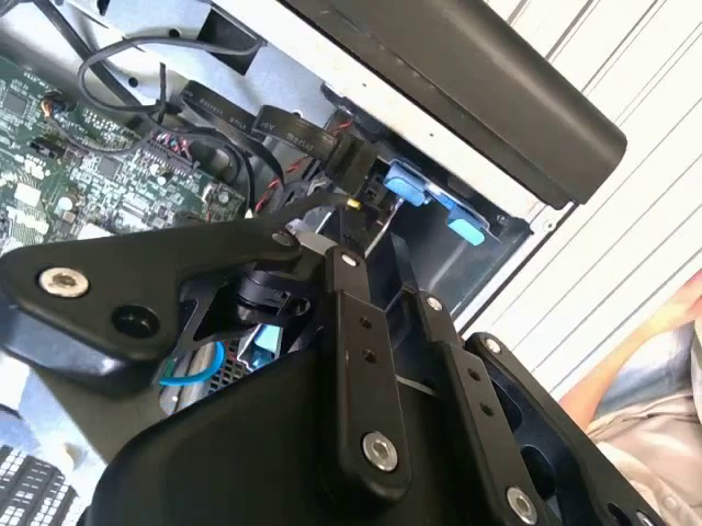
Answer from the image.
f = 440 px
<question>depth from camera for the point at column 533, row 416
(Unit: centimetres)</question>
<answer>9.9cm</answer>
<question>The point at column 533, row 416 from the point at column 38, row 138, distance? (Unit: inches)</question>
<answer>12.2in</answer>
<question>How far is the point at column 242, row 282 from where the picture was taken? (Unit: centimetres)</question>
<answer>10.2cm</answer>
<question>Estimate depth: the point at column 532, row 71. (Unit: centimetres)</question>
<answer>14.4cm</answer>
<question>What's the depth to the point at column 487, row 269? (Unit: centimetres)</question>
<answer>18.6cm</answer>
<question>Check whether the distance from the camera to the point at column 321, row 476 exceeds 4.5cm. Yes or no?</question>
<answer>Yes</answer>
